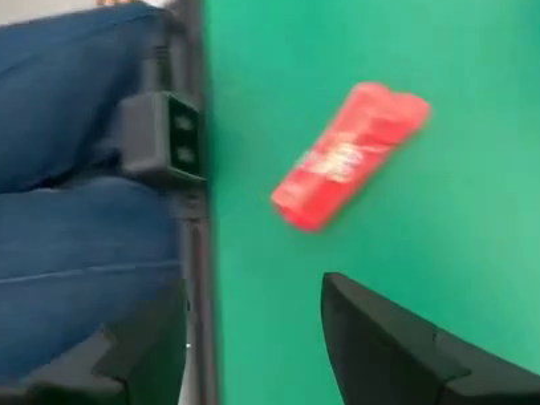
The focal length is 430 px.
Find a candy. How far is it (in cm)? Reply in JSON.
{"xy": [349, 154], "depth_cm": 21.2}
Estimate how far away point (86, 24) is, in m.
0.353
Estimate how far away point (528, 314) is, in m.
0.189
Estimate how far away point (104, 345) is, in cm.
6.7
